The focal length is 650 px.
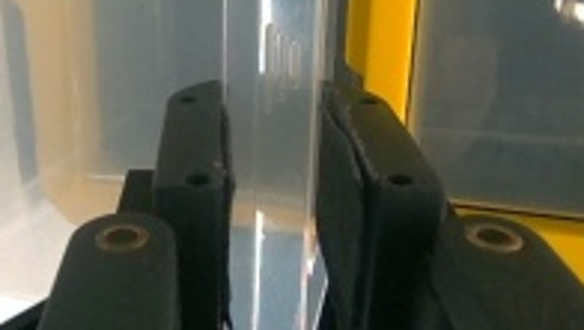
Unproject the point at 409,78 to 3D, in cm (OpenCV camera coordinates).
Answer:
(3.1, -2.4, 17.8)

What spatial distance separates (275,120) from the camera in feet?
0.317

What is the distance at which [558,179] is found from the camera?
0.205m

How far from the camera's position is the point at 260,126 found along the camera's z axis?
97mm

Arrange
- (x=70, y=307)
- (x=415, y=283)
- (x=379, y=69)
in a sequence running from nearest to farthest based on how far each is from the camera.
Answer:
(x=70, y=307) < (x=415, y=283) < (x=379, y=69)

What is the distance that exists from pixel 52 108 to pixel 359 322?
14.2 centimetres

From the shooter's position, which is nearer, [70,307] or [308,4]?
[70,307]

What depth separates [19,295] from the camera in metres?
0.214

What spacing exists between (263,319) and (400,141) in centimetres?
3.5

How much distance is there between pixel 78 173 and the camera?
0.643ft

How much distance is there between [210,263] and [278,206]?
0.88 inches

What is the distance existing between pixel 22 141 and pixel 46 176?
1.7 cm

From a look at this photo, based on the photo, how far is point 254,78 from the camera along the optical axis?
95mm

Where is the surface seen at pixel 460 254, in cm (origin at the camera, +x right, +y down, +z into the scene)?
(1.8, 1.0, 7.3)

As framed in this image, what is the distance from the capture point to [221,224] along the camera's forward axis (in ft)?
0.264

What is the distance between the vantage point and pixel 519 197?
7.60 inches

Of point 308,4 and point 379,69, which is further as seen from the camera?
point 379,69

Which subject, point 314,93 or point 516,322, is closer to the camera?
point 516,322

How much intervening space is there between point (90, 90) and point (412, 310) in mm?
138

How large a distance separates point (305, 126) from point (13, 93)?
0.135 meters

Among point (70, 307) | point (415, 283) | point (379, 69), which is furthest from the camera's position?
point (379, 69)

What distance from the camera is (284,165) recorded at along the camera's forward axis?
0.098m

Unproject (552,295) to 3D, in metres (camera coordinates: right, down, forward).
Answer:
(0.025, 0.013, 0.067)
